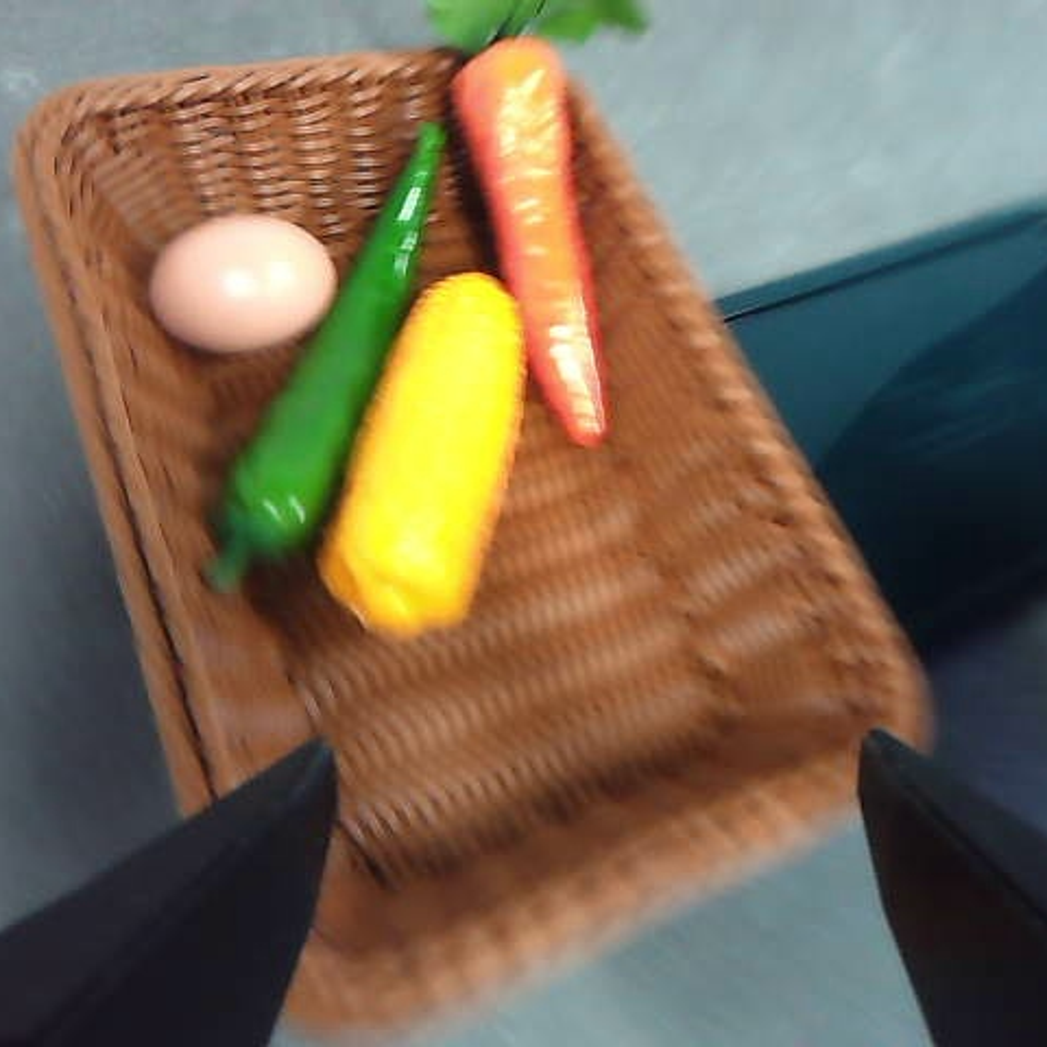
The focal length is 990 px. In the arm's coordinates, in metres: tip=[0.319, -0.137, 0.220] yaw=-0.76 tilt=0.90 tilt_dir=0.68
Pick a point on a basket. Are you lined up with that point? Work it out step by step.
Basket: at (607, 657)
Where the gripper would land if lowered vertically: (519, 930)
Offset right in the image ≈ 0.030 m
Offset up in the image ≈ 0.093 m
Image right, in the arm's axes = (cos(yaw), sin(yaw)) = (cos(-0.76), sin(-0.76)) = (0.725, -0.689)
Image up, in the arm's axes = (-sin(yaw), cos(yaw)) = (0.689, 0.725)
Move = offset right × image right + offset up × image up = 0.030 × (0.725, -0.689) + 0.093 × (0.689, 0.725) = (0.086, 0.047) m
Goal = tip + move = (0.319, -0.137) + (0.086, 0.047) = (0.405, -0.090) m
Length of the move = √(0.086² + 0.047²) = 0.098 m
Lined up (within 0.02 m)? 0.098 ≥ 0.02, so no
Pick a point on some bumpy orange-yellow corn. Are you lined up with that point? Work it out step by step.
Bumpy orange-yellow corn: at (428, 478)
Where the gripper would land if lowered vertically: (519, 930)
Offset right in the image ≈ -0.032 m
Offset up in the image ≈ 0.125 m
Image right, in the arm's axes = (cos(yaw), sin(yaw)) = (cos(-0.76), sin(-0.76)) = (0.725, -0.689)
Image up, in the arm's axes = (-sin(yaw), cos(yaw)) = (0.689, 0.725)
Move = offset right × image right + offset up × image up = -0.032 × (0.725, -0.689) + 0.125 × (0.689, 0.725) = (0.063, 0.113) m
Goal = tip + move = (0.319, -0.137) + (0.063, 0.113) = (0.382, -0.024) m
Length of the move = √(0.063² + 0.113²) = 0.129 m
Lined up (within 0.02 m)? 0.129 ≥ 0.02, so no
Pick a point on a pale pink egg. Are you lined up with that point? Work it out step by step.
Pale pink egg: at (241, 282)
Where the gripper would land if lowered vertically: (519, 930)
Offset right in the image ≈ -0.098 m
Offset up in the image ≈ 0.196 m
Image right, in the arm's axes = (cos(yaw), sin(yaw)) = (cos(-0.76), sin(-0.76)) = (0.725, -0.689)
Image up, in the arm's axes = (-sin(yaw), cos(yaw)) = (0.689, 0.725)
Move = offset right × image right + offset up × image up = -0.098 × (0.725, -0.689) + 0.196 × (0.689, 0.725) = (0.064, 0.210) m
Goal = tip + move = (0.319, -0.137) + (0.064, 0.210) = (0.383, 0.073) m
Length of the move = √(0.064² + 0.210²) = 0.220 m
Lined up (within 0.02 m)? 0.220 ≥ 0.02, so no
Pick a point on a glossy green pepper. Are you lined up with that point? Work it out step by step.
Glossy green pepper: at (326, 393)
Where the gripper would land if lowered vertically: (519, 930)
Offset right in the image ≈ -0.068 m
Offset up in the image ≈ 0.162 m
Image right, in the arm's axes = (cos(yaw), sin(yaw)) = (cos(-0.76), sin(-0.76)) = (0.725, -0.689)
Image up, in the arm's axes = (-sin(yaw), cos(yaw)) = (0.689, 0.725)
Move = offset right × image right + offset up × image up = -0.068 × (0.725, -0.689) + 0.162 × (0.689, 0.725) = (0.062, 0.164) m
Goal = tip + move = (0.319, -0.137) + (0.062, 0.164) = (0.381, 0.027) m
Length of the move = √(0.062² + 0.164²) = 0.175 m
Lined up (within 0.02 m)? 0.175 ≥ 0.02, so no
